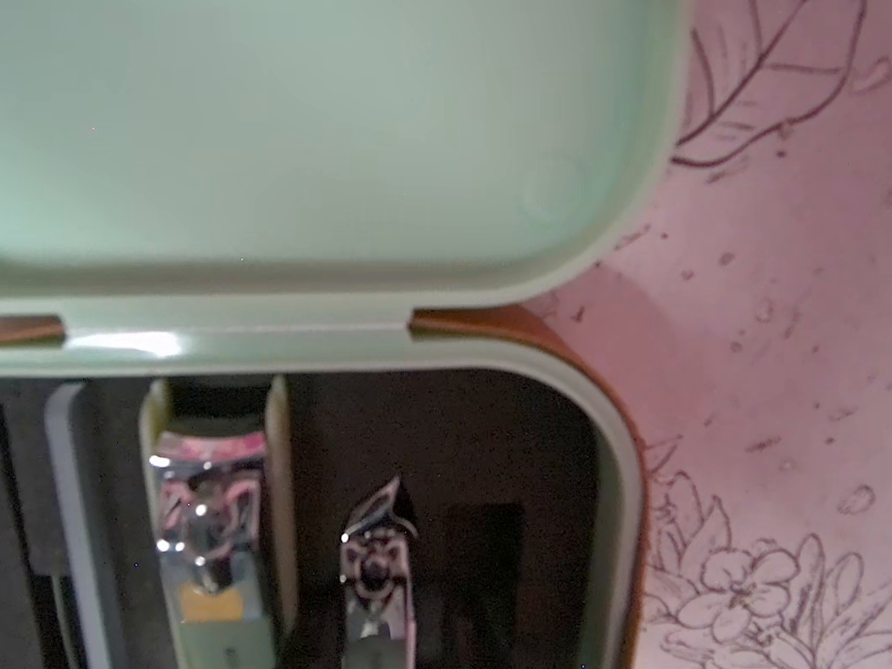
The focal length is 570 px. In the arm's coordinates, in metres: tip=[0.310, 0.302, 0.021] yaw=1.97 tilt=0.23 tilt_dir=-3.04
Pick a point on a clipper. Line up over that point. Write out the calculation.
Clipper: at (374, 570)
Going straight down, the gripper lands at: (392, 575)
Gap right in the picture ~ -0.003 m
Gap up in the picture ~ 0.014 m
Picture right, in the arm's axes = (cos(yaw), sin(yaw)) = (cos(1.97), sin(1.97)) = (-0.389, 0.921)
Picture up, in the arm's axes = (-sin(yaw), cos(yaw)) = (-0.921, -0.389)
Move = gap right * picture right + gap up * picture up = -0.003 * (-0.389, 0.921) + 0.014 * (-0.921, -0.389) = (-0.012, -0.008) m
New position = tip + move = (0.310, 0.302) + (-0.012, -0.008) = (0.298, 0.294) m
Length of the move = sqrt((-0.012)**2 + (-0.008)**2) = 0.014 m
Lined up already (within 0.02 m)? 0.014 < 0.02, so yes
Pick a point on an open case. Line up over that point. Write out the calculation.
Open case: at (625, 543)
Going straight down, the gripper lands at: (392, 575)
Gap right in the picture ~ 0.032 m
Gap up in the picture ~ 0.020 m
Picture right, in the arm's axes = (cos(yaw), sin(yaw)) = (cos(1.97), sin(1.97)) = (-0.389, 0.921)
Picture up, in the arm's axes = (-sin(yaw), cos(yaw)) = (-0.921, -0.389)
Move = gap right * picture right + gap up * picture up = 0.032 * (-0.389, 0.921) + 0.020 * (-0.921, -0.389) = (-0.031, 0.022) m
New position = tip + move = (0.310, 0.302) + (-0.031, 0.022) = (0.279, 0.324) m
Length of the move = sqrt((-0.031)**2 + 0.022**2) = 0.038 m
Lined up already (within 0.02 m)? 0.038 >= 0.02, so no
